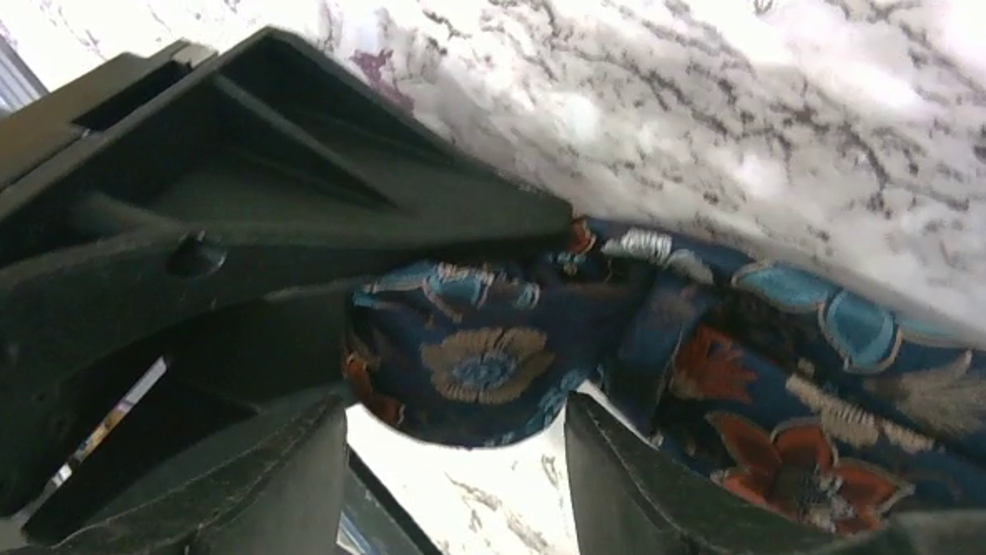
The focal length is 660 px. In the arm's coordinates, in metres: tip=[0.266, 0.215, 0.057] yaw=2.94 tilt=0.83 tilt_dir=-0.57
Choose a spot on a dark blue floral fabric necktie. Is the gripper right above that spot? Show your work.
Dark blue floral fabric necktie: pixel (833, 409)
Going straight down, the gripper lands at: (455, 407)
Offset right in the image ≈ 0.067 m
Offset up in the image ≈ 0.021 m
Image right, in the arm's axes = (cos(yaw), sin(yaw)) = (cos(2.94), sin(2.94)) = (-0.980, 0.200)
Image up, in the arm's axes = (-sin(yaw), cos(yaw)) = (-0.200, -0.980)
Move = offset right × image right + offset up × image up = 0.067 × (-0.980, 0.200) + 0.021 × (-0.200, -0.980) = (-0.070, -0.007) m
Goal = tip + move = (0.266, 0.215) + (-0.070, -0.007) = (0.196, 0.208) m
Length of the move = √((-0.070)² + (-0.007)²) = 0.070 m
Lined up (within 0.02 m)? 0.070 ≥ 0.02, so no
